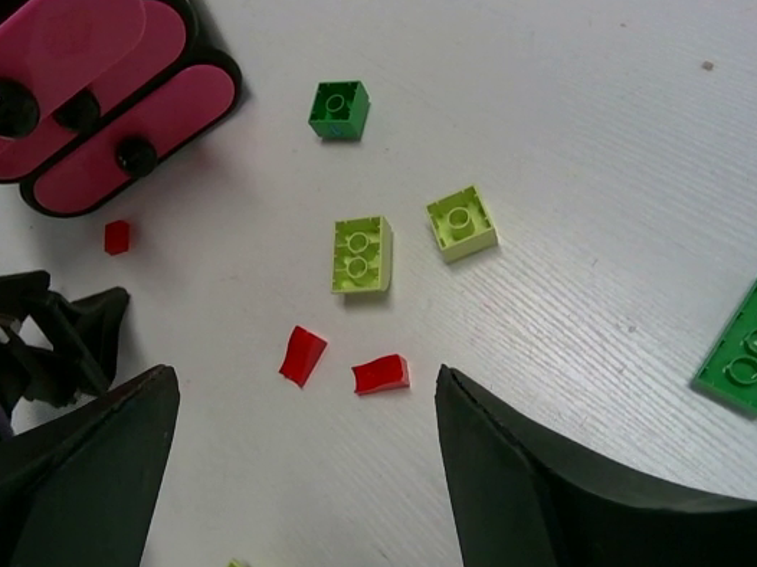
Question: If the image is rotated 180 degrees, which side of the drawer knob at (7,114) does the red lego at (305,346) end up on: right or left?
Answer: left

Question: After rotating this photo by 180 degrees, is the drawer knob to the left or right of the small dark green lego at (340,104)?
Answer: right

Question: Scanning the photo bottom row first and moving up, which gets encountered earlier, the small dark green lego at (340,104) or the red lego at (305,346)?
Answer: the red lego

